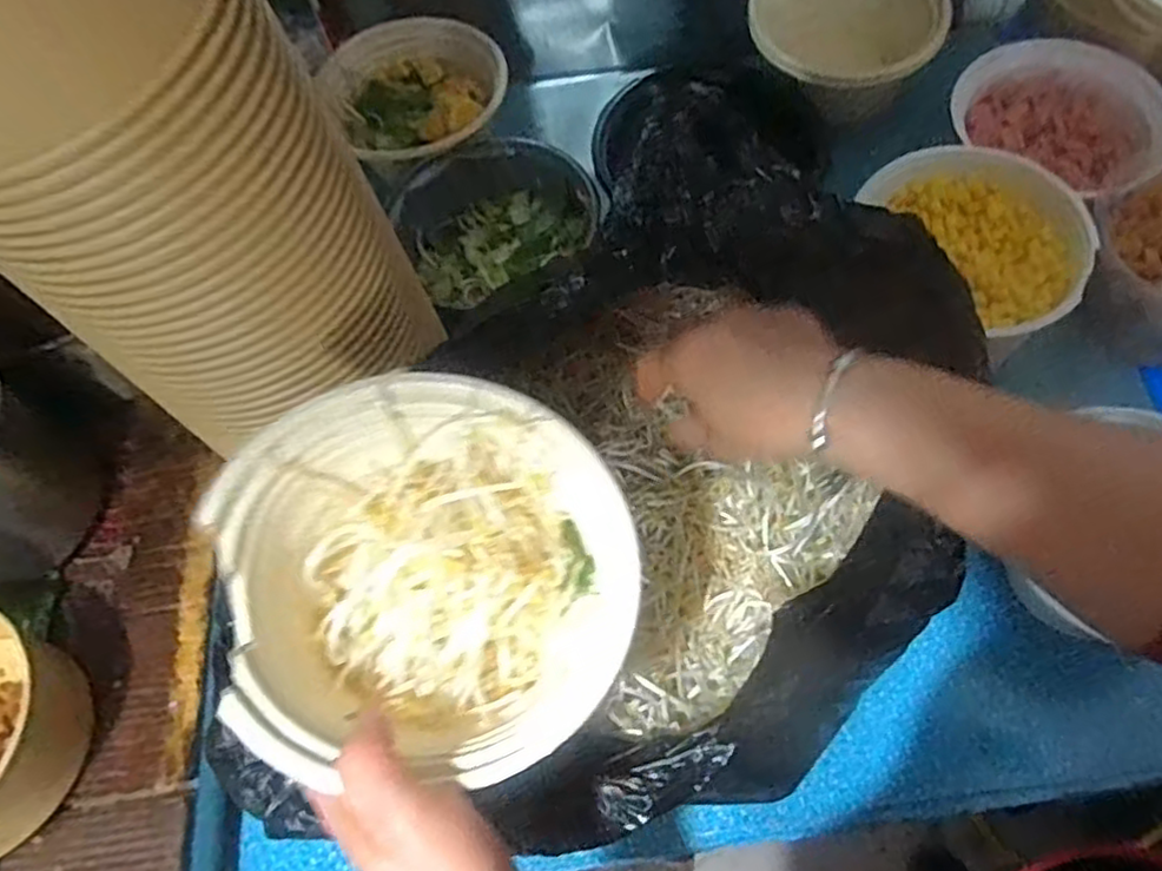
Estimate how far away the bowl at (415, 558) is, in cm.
34.4
